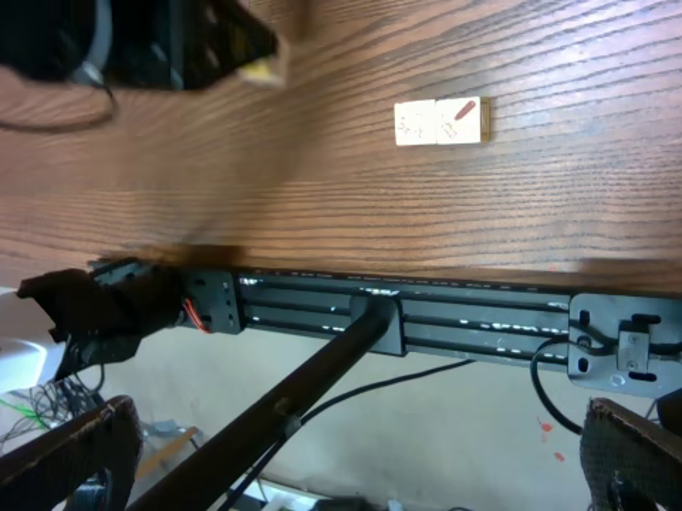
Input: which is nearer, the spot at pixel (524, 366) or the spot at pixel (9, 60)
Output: the spot at pixel (9, 60)
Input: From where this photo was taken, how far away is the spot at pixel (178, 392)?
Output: roughly 2033 mm
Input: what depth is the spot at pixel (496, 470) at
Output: roughly 1380 mm
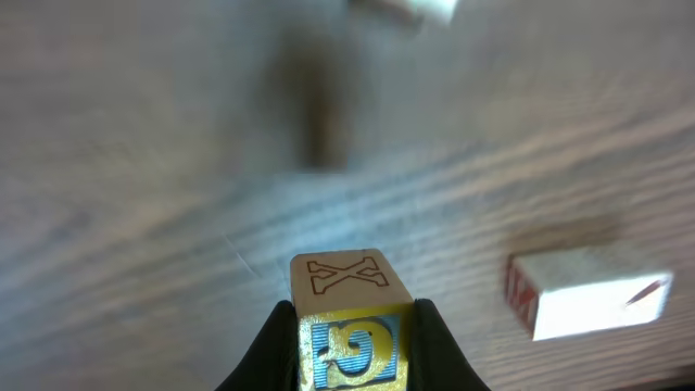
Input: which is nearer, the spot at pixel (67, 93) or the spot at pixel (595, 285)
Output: the spot at pixel (67, 93)
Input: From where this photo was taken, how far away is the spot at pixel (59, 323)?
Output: roughly 180 mm
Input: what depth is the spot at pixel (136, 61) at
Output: roughly 131 mm
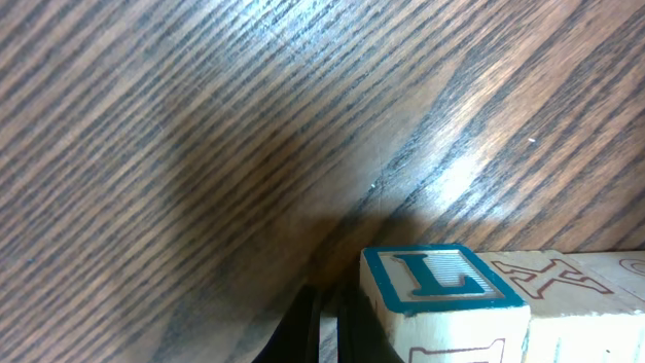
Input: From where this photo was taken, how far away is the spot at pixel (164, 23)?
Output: roughly 75 mm
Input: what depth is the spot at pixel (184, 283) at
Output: roughly 92 mm
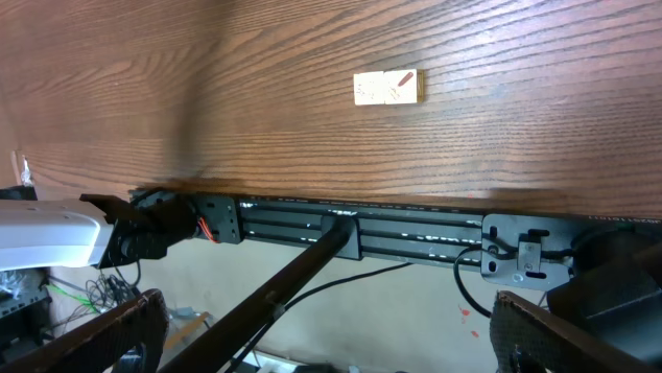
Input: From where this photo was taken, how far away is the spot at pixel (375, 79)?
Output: roughly 319 mm
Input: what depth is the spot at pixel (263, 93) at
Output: roughly 417 mm
